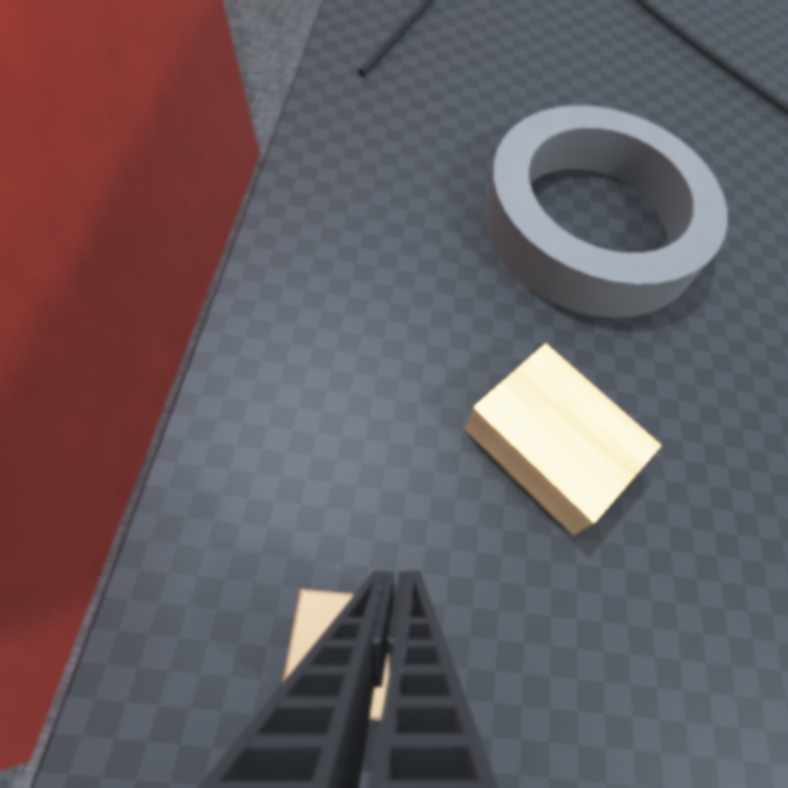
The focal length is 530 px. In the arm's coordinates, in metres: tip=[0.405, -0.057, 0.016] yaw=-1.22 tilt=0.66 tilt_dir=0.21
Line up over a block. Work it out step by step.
Block: at (560, 439)
Where the gripper would land if it went straight down: (393, 602)
Error right in the picture ≈ 0.054 m
Error up in the picture ≈ 0.055 m
Picture right, in the arm's axes = (cos(yaw), sin(yaw)) = (cos(-1.22), sin(-1.22)) = (0.344, -0.939)
Picture up, in the arm's axes = (-sin(yaw), cos(yaw)) = (0.939, 0.344)
Move = error right × picture right + error up × picture up = 0.054 × (0.344, -0.939) + 0.055 × (0.939, 0.344) = (0.070, -0.032) m
New position = tip + move = (0.405, -0.057) + (0.070, -0.032) = (0.475, -0.089) m
Distance to move = √(0.070² + (-0.032)²) = 0.077 m
Lined up before moving (within 0.02 m)? 0.077 ≥ 0.02, so no
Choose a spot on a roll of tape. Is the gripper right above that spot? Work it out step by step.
Roll of tape: at (619, 158)
Where the gripper would land if it went straight down: (393, 602)
Error right in the picture ≈ 0.101 m
Error up in the picture ≈ 0.210 m
Picture right, in the arm's axes = (cos(yaw), sin(yaw)) = (cos(-1.22), sin(-1.22)) = (0.344, -0.939)
Picture up, in the arm's axes = (-sin(yaw), cos(yaw)) = (0.939, 0.344)
Move = error right × picture right + error up × picture up = 0.101 × (0.344, -0.939) + 0.210 × (0.939, 0.344) = (0.232, -0.023) m
New position = tip + move = (0.405, -0.057) + (0.232, -0.023) = (0.637, -0.080) m
Distance to move = √(0.232² + (-0.023)²) = 0.233 m
Lined up (within 0.02 m)? 0.233 ≥ 0.02, so no
